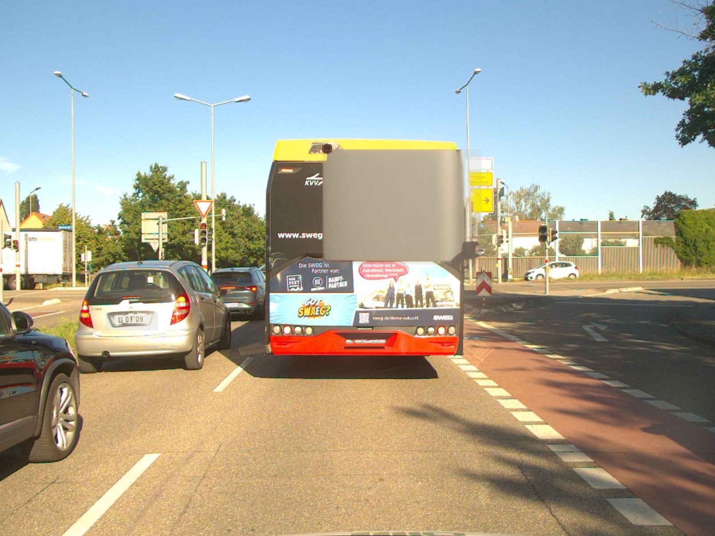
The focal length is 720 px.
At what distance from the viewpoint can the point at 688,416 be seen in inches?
295

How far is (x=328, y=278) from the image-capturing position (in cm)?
902

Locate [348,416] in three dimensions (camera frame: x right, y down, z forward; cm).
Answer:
(-11, 174, 886)

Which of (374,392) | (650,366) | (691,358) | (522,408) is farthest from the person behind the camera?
(691,358)

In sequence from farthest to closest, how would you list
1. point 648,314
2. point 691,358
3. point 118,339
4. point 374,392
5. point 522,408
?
1. point 648,314
2. point 691,358
3. point 118,339
4. point 374,392
5. point 522,408

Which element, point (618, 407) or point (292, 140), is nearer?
point (618, 407)

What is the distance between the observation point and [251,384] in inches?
363

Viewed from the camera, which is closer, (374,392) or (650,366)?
(374,392)

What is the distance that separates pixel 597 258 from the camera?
65054mm

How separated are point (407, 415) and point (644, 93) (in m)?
10.0

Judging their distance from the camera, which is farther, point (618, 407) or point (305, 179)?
point (305, 179)

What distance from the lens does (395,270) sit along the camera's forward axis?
9019 mm

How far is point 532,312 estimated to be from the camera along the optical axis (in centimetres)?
2297

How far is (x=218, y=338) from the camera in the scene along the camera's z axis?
41.1ft

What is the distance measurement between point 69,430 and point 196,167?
24.5 m

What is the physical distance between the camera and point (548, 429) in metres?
6.94

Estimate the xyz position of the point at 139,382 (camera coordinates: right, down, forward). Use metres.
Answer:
(-2.94, 1.46, 9.78)

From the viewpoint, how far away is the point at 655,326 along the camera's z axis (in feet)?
59.9

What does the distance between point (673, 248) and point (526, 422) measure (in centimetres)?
6482

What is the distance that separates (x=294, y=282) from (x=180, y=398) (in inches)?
74.9

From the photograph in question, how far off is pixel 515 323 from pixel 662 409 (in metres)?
11.2

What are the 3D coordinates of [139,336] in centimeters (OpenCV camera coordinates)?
(-309, 92, 1029)

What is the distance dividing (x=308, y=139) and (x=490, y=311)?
14829 millimetres
